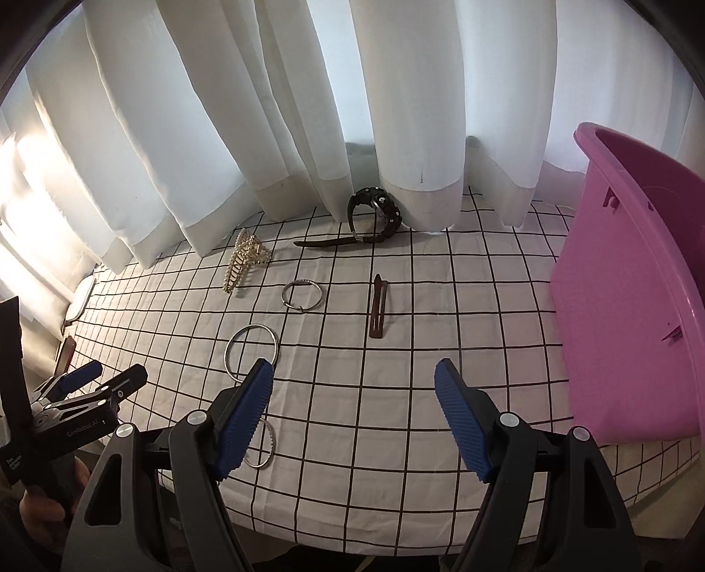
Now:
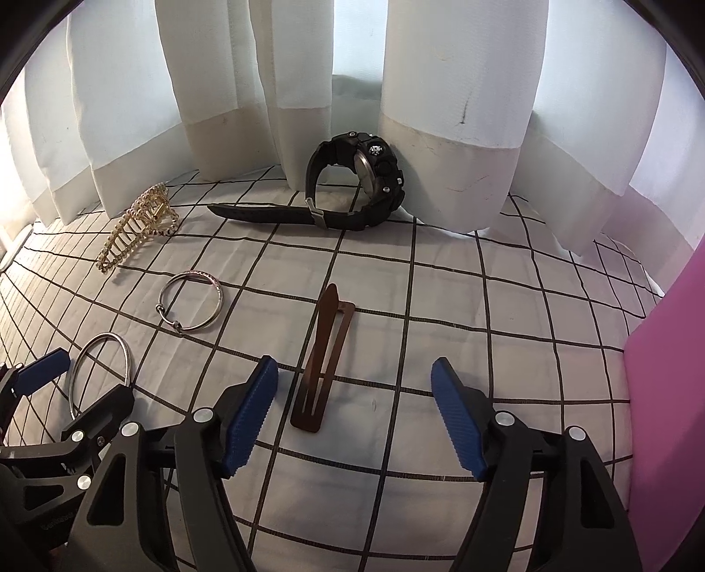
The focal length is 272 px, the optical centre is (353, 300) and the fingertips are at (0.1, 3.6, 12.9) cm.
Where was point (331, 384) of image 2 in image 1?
[384, 317]
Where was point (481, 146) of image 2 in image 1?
[434, 190]
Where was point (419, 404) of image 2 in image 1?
[424, 318]
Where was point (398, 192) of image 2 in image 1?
[398, 219]
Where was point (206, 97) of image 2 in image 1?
[266, 172]
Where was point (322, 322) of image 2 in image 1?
[376, 292]
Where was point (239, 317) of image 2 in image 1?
[332, 297]
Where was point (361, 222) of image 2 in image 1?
[382, 238]
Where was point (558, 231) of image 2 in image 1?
[501, 215]
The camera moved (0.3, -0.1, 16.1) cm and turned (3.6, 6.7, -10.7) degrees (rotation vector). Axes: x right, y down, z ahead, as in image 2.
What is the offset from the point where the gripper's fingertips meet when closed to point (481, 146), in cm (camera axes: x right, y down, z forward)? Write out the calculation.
Match in image 1: (434, 190)
Lens distortion: too large to triangulate
Depth: about 12.1 cm
Right of the camera: about 7.1 cm
Down from the camera: about -8.6 cm
Offset = (right, down, depth) - fingertips = (7.1, -8.6, 12.1) - (0.1, 3.6, 12.9) = (7.0, -12.2, -0.8) cm
Is that point where the fingertips would close? no
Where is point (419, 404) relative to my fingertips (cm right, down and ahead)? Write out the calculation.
Match in image 1: (424, 318)
Lens distortion: too large to triangulate
Depth: about 11.3 cm
Right of the camera: about 3.0 cm
Down from the camera: about 4.6 cm
Offset = (right, down, depth) - fingertips = (3.0, 4.6, 11.3) - (0.1, 3.6, 12.9) = (2.9, 1.0, -1.6) cm
Is that point where the fingertips would close? maybe
